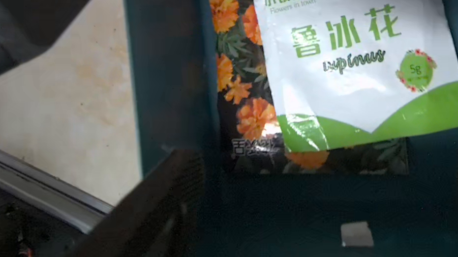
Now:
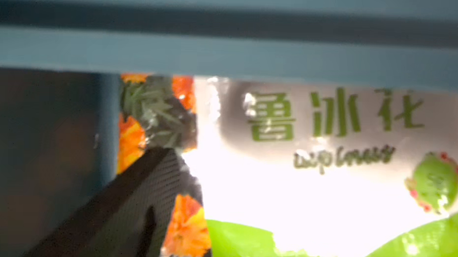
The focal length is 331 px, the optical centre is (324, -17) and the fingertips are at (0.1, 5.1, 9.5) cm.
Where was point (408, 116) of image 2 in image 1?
[390, 28]
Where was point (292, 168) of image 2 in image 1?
[323, 72]
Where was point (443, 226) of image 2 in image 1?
[426, 99]
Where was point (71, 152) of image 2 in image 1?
[190, 81]
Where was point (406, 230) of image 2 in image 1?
[401, 105]
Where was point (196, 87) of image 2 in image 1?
[259, 28]
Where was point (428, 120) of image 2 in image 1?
[403, 29]
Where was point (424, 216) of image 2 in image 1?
[412, 94]
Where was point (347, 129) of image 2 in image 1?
[352, 42]
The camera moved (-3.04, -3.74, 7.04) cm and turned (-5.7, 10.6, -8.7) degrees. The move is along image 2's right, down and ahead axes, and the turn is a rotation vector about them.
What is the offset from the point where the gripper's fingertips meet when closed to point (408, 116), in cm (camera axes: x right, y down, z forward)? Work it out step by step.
In image 1: (390, 28)
Lens distortion: small
Corrected for the turn = (390, 28) rotated by (5.7, -10.6, 8.7) degrees = (323, -1)
Parallax in y = -1 - 116 = -117 px
Pixels from centre = -1 - (-17) = 16 px
Depth = (focal length * move down - pixels from centre * move ahead) / parallax = (331 * (-3.74) - 16 * 7.04) / (-117) = (-1237.94 - 112.64) / (-117) = -1350.58 / (-117) = 11.5 cm
Right of the camera ~ 2.9 cm
Down from the camera ~ 4.3 cm
Offset = (right, down, depth) - fingertips = (2.9, 4.3, 11.5) - (0.1, 5.1, 9.5) = (2.8, -0.8, 2.0) cm
Between the fingers? no
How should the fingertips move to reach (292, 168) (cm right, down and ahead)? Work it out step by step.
In image 1: (323, 72)
Lens distortion: small
Corrected for the turn = (323, 72) rotated by (5.7, -10.6, 8.7) degrees = (251, 33)
Parallax in y = 33 - 168 = -135 px
Pixels from centre = 33 - (-17) = 50 px
Depth = (focal length * move down - pixels from centre * move ahead) / parallax = (331 * (-3.74) - 50 * 7.04) / (-135) = (-1237.94 - 352) / (-135) = -1589.94 / (-135) = 11.8 cm
Right of the camera ~ -1.1 cm
Down from the camera ~ 6.2 cm
Offset = (right, down, depth) - fingertips = (-1.1, 6.2, 11.8) - (0.1, 5.1, 9.5) = (-1.2, 1.1, 2.3) cm
Between the fingers? no
